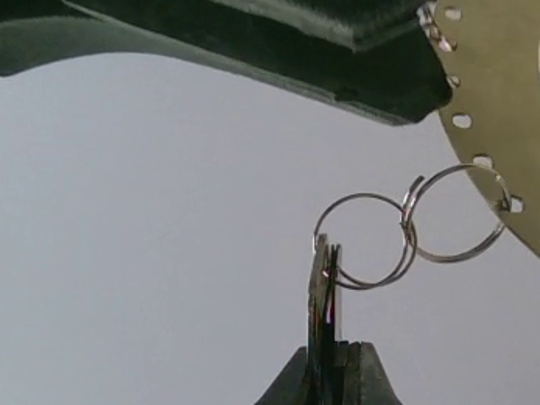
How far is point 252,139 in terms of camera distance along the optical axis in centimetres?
74.7

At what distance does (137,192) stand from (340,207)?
21.8cm

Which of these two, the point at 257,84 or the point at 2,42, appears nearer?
the point at 2,42

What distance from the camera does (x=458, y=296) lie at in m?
0.676

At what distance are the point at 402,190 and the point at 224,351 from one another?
251 mm

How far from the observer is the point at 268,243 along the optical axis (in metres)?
0.718

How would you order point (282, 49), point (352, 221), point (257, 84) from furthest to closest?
point (257, 84) → point (352, 221) → point (282, 49)

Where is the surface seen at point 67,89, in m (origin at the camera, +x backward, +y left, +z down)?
(-0.788, 0.218, -0.123)

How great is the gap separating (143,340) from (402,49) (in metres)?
0.633

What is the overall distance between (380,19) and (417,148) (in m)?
0.644

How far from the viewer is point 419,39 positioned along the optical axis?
0.119 metres

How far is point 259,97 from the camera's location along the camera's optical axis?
2.477 feet

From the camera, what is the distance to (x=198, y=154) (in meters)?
0.751

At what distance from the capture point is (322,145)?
0.733m

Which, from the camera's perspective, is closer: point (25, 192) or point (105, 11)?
point (105, 11)

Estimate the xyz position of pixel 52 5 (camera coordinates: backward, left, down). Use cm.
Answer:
(-15.3, 4.5, -4.1)

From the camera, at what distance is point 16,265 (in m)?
0.748

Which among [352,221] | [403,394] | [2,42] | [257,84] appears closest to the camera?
[2,42]

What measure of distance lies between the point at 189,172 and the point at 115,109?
0.110m

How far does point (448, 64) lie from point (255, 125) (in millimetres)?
616

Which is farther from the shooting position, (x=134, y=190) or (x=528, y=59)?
(x=134, y=190)

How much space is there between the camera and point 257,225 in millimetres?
724

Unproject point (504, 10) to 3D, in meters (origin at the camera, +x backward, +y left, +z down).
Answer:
(-0.142, -0.051, -0.042)
